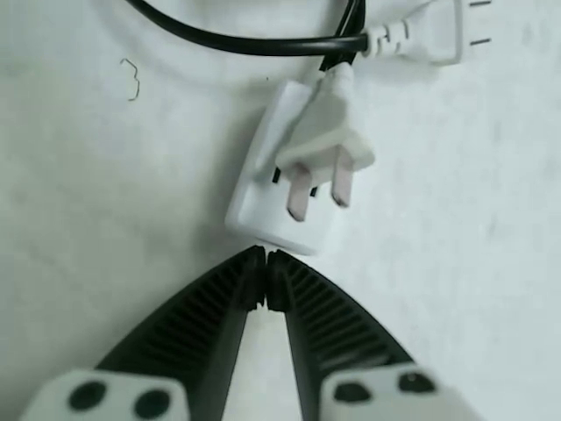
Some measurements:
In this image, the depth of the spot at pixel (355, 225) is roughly 14 cm.
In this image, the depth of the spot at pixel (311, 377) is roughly 8 cm.
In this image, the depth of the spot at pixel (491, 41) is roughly 16 cm.
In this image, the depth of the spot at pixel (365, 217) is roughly 14 cm.
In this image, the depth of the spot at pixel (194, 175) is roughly 14 cm.
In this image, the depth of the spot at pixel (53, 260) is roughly 13 cm.
